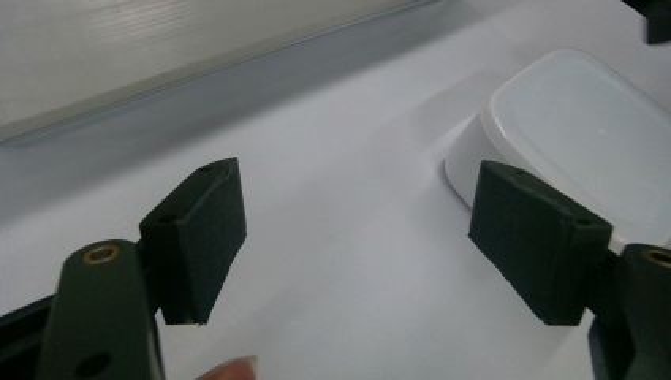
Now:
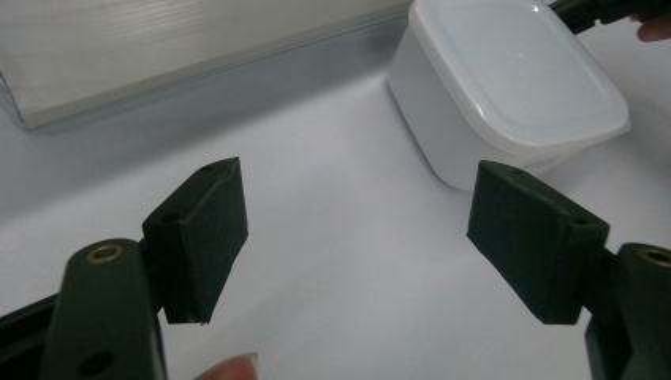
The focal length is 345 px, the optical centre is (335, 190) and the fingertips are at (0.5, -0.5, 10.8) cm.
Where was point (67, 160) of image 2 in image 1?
[53, 168]
